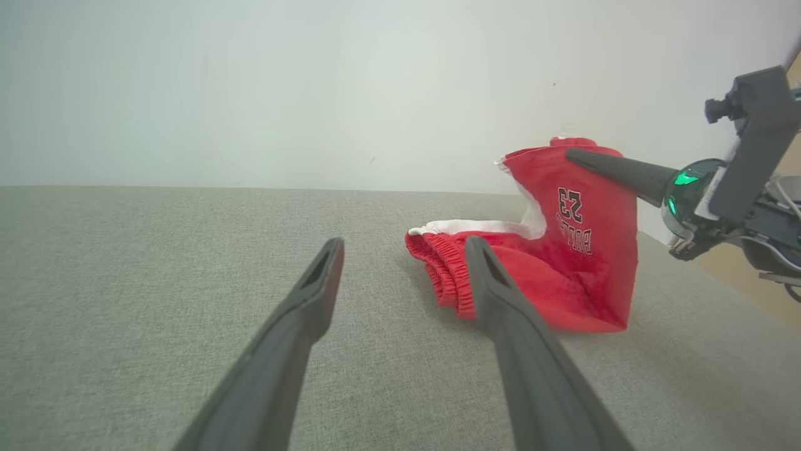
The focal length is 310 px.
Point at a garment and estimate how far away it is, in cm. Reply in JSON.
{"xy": [566, 252], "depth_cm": 31.1}
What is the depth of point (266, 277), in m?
0.256
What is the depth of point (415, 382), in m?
0.208
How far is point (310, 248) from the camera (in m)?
0.301
